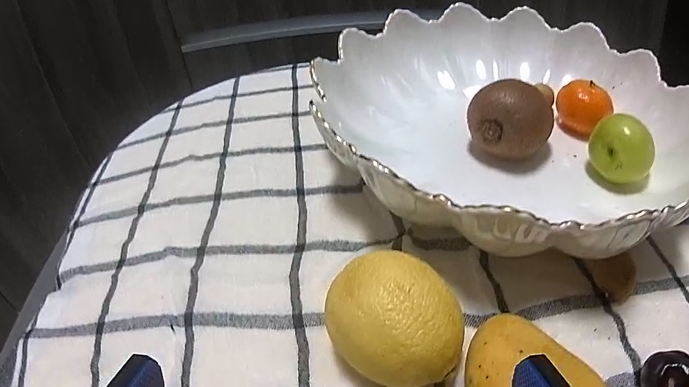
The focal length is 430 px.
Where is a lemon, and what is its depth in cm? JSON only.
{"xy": [394, 321], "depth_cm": 15.8}
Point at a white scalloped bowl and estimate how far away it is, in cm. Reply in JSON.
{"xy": [386, 106], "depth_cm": 31.9}
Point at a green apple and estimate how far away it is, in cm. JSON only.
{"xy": [620, 143], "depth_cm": 22.2}
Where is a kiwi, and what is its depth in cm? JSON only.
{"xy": [509, 115], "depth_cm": 24.7}
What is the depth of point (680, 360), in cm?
14.3
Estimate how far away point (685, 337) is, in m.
0.172
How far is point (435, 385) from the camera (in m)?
0.182
